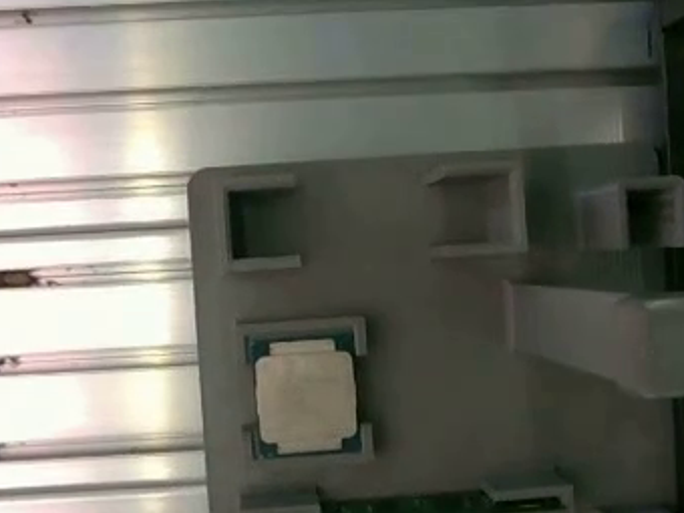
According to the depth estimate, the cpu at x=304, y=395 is 34.6 cm from the camera.
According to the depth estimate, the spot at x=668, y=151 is 36.8 cm from the camera.
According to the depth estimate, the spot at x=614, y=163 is 37.4 cm from the camera.
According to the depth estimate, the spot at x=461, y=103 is 37.3 cm from the camera.
